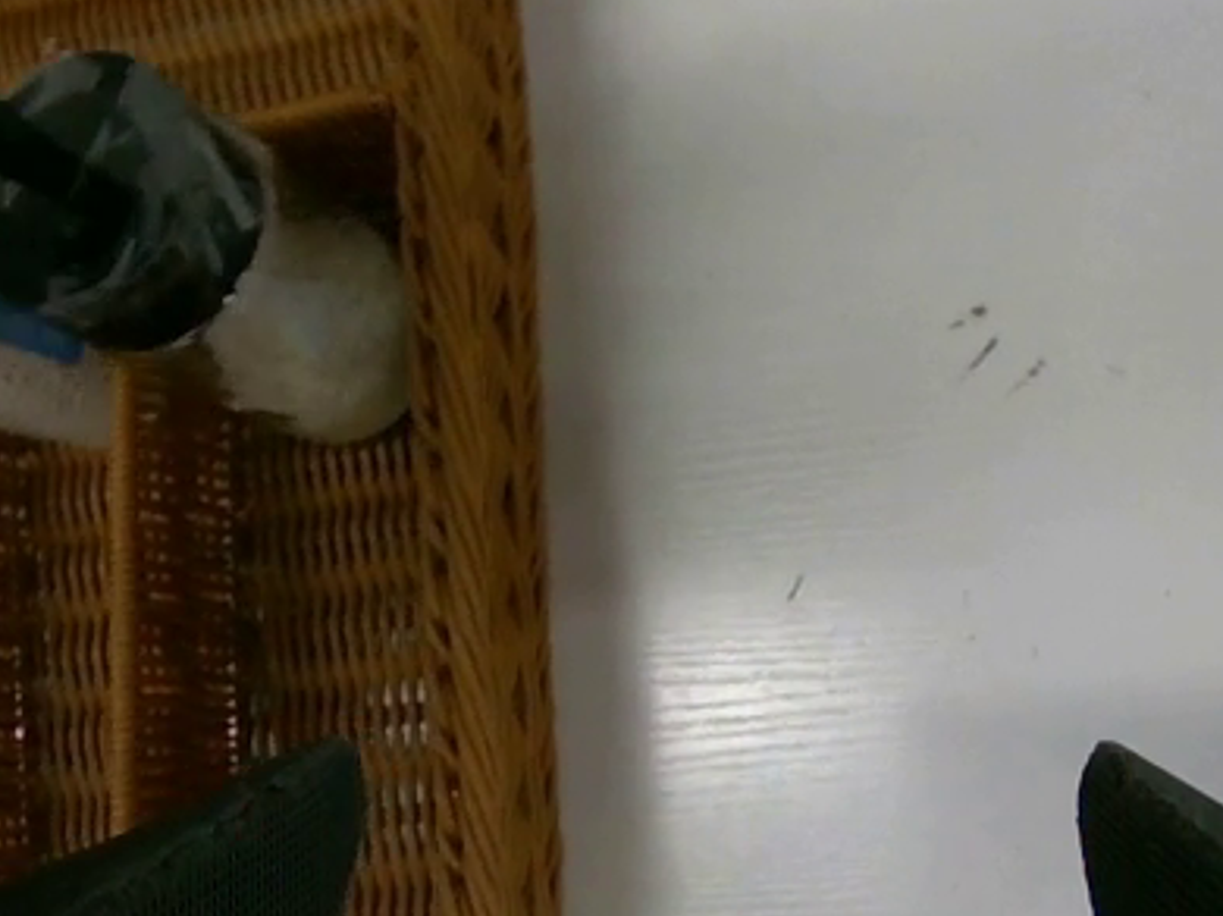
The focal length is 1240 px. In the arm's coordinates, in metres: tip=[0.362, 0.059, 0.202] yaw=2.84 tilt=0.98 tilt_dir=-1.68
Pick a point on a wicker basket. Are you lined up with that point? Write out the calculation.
Wicker basket: at (58, 638)
Going straight down, the gripper lands at: (939, 737)
Offset right in the image ≈ -0.280 m
Offset up in the image ≈ 0.028 m
Image right, in the arm's axes = (cos(yaw), sin(yaw)) = (cos(2.84), sin(2.84)) = (-0.955, 0.297)
Image up, in the arm's axes = (-sin(yaw), cos(yaw)) = (-0.297, -0.955)
Move = offset right · image right + offset up · image up = -0.280 · (-0.955, 0.297) + 0.028 · (-0.297, -0.955) = (0.259, -0.110) m
Goal = tip + move = (0.362, 0.059) + (0.259, -0.110) = (0.621, -0.051) m
Length of the move = √(0.259² + (-0.110)²) = 0.281 m
Lined up (within 0.02 m)? 0.281 ≥ 0.02, so no
